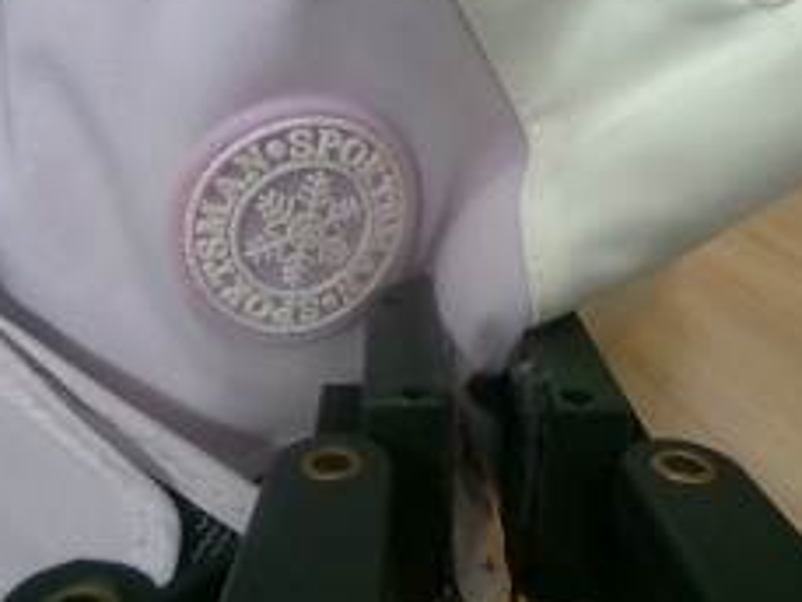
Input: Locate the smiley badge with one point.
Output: not found
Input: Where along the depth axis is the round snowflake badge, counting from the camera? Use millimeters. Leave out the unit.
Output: 88
